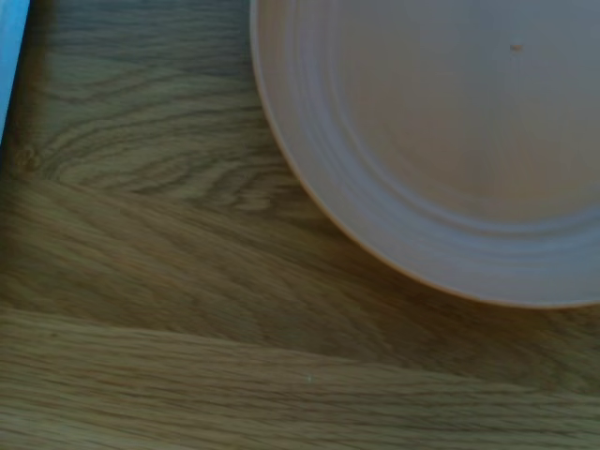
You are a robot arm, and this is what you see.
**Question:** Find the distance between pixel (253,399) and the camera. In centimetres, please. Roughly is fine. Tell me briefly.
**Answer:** The depth of pixel (253,399) is 19 cm.

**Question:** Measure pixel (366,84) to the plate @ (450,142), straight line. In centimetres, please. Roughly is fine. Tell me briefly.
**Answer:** The 3D distance between pixel (366,84) and the plate @ (450,142) comes to 3 cm.

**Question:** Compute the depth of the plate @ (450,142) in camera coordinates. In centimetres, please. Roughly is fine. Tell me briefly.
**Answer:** The camera is separated from the plate @ (450,142) by 19 cm.

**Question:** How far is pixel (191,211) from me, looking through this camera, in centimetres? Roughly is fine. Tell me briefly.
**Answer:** Relative to the camera, pixel (191,211) sits at a depth of 20 cm.

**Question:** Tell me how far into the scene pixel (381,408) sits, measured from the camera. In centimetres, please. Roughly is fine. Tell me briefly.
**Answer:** Relative to the camera, pixel (381,408) sits at a depth of 19 cm.

